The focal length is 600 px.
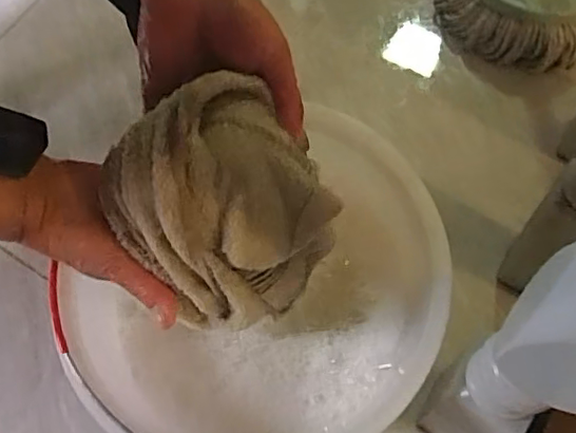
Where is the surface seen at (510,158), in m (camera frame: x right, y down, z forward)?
(0.258, -0.067, 0.696)

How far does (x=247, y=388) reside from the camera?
1.540 ft

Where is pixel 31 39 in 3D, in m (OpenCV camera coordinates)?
(-0.343, -0.236, 0.801)

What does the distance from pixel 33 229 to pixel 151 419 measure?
18.7cm

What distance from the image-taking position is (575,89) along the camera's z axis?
718 millimetres

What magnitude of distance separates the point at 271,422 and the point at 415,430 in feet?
0.625

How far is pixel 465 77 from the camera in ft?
2.449

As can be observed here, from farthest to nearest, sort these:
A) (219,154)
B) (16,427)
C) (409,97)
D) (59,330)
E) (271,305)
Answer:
(409,97) > (16,427) > (59,330) > (271,305) > (219,154)

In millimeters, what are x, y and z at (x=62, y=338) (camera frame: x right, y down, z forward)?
(-160, 87, 427)

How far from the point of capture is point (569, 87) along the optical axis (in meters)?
0.719

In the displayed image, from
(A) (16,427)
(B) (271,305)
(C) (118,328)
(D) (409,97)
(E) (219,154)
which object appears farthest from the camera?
(D) (409,97)

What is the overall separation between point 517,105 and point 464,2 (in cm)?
14.5

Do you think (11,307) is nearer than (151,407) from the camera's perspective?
No

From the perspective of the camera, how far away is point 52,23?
0.808m

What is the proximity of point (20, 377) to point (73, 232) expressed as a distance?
1.062ft

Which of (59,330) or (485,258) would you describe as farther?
(485,258)

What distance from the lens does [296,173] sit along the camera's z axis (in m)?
0.340

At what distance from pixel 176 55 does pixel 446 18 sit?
0.518m

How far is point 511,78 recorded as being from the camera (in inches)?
29.07

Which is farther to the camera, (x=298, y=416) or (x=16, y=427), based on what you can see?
(x=16, y=427)

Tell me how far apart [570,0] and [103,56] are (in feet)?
1.898

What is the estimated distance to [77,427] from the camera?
0.596 meters

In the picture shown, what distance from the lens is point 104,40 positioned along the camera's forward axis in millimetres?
797
